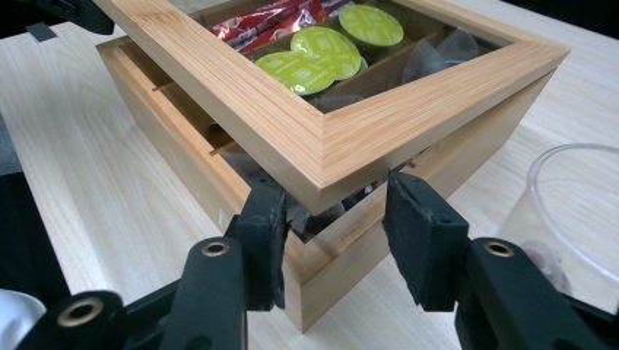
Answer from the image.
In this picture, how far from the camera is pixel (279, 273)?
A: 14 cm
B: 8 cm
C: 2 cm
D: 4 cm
B: 8 cm
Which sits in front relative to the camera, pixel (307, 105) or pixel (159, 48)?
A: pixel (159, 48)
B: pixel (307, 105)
B: pixel (307, 105)
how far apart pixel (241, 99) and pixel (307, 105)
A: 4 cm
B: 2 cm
B: 2 cm
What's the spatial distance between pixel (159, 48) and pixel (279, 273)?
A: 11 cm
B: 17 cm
A: 11 cm
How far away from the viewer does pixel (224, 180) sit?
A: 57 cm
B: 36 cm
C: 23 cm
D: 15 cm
D: 15 cm
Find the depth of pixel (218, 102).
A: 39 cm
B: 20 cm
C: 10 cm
C: 10 cm
